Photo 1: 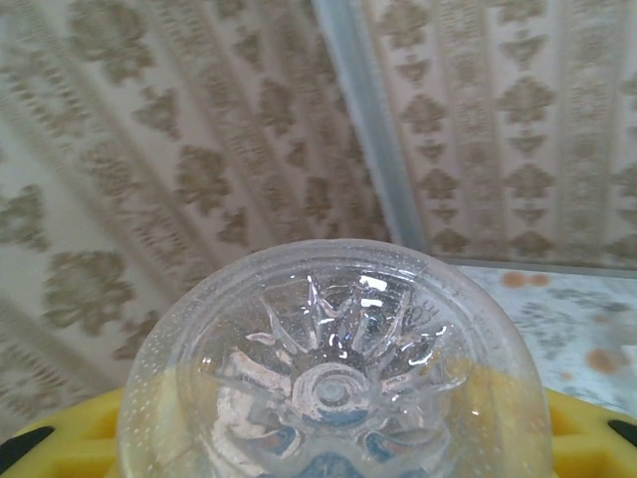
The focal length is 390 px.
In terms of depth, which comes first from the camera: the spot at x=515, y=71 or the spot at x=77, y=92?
The spot at x=77, y=92.
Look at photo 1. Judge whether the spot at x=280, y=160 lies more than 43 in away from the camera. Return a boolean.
False
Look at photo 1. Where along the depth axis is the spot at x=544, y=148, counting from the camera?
21.8 in.
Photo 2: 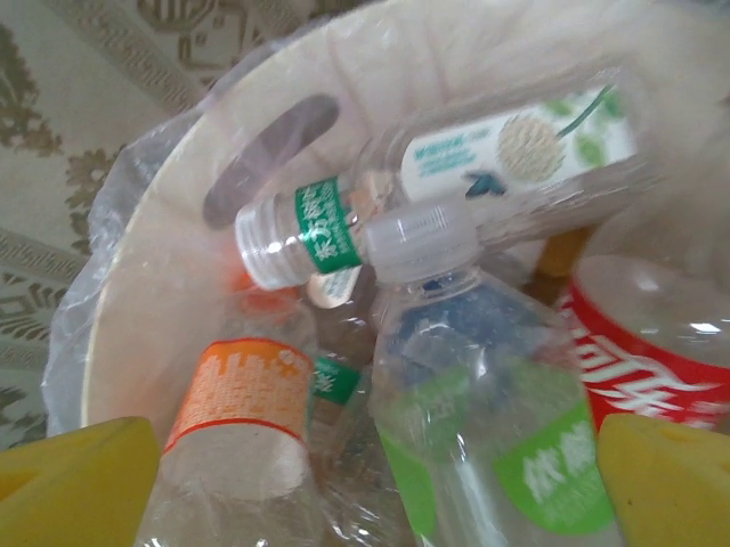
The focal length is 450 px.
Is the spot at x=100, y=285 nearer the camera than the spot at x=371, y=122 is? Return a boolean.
True
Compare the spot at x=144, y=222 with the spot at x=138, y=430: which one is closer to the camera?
The spot at x=138, y=430.
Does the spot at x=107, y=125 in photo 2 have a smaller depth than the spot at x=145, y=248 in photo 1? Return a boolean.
True
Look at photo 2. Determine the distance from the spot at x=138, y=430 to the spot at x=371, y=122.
6.2 in.
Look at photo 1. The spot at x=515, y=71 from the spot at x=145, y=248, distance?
19.4 in.
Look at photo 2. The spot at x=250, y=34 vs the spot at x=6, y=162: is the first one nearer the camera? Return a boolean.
False
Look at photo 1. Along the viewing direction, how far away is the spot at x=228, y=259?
15.9 in.
